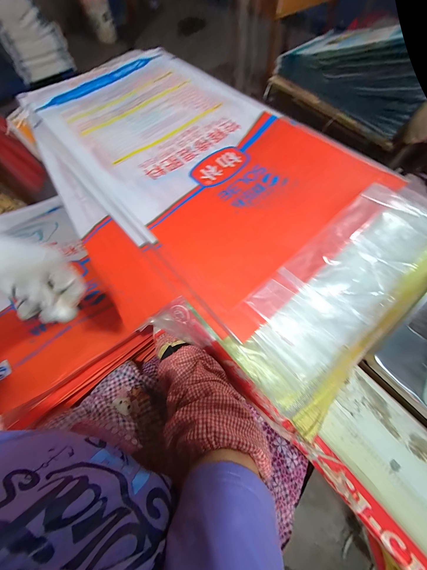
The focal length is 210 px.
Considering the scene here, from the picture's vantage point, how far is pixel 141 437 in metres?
0.310

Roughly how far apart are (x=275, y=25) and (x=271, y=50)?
0.132 m

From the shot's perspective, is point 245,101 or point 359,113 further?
point 359,113

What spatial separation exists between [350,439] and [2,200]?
121.5 centimetres

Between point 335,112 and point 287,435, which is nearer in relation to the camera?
point 287,435

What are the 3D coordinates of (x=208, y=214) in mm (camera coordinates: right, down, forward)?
(-10, -135, 395)

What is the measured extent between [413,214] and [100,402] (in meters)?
0.654

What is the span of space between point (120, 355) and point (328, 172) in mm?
582

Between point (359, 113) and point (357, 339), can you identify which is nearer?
point (357, 339)

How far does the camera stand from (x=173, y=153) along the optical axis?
0.482 m

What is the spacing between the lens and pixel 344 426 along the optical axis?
0.287 meters

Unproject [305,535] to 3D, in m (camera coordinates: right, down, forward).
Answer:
(0.346, 0.937, 0.769)

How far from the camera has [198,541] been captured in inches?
5.68

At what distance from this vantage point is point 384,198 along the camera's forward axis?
1.295ft

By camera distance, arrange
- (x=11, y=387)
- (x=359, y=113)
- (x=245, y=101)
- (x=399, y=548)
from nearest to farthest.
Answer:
(x=399, y=548) < (x=11, y=387) < (x=245, y=101) < (x=359, y=113)

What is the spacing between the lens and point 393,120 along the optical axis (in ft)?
3.658

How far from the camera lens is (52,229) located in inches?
28.41

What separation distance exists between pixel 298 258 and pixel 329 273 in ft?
0.181

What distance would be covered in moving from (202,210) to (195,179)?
9.9 centimetres

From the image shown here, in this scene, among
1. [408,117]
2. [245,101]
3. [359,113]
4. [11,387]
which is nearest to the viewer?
[11,387]

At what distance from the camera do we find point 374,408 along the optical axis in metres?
0.294

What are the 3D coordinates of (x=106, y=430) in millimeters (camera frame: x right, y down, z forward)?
(-158, 214, 302)

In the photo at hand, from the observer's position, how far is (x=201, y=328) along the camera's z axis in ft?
1.095
